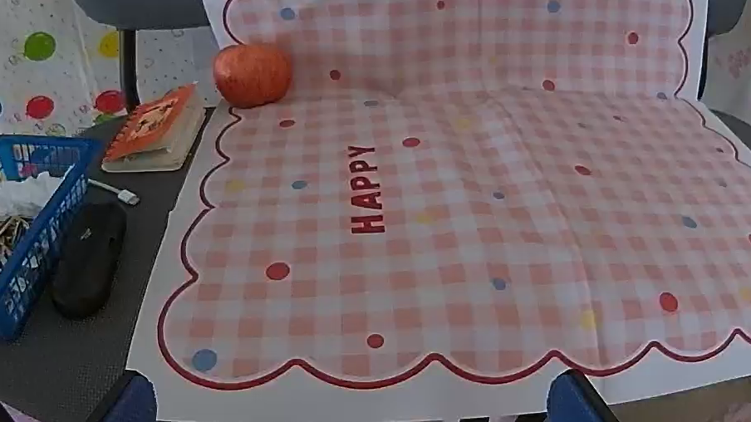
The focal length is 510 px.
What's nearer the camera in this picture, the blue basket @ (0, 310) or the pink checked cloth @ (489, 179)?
blue basket

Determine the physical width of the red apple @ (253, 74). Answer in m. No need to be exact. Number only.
0.08

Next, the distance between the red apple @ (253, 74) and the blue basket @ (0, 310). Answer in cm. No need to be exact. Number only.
33

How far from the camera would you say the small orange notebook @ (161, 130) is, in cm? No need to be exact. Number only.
43

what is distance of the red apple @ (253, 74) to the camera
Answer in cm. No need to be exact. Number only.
49

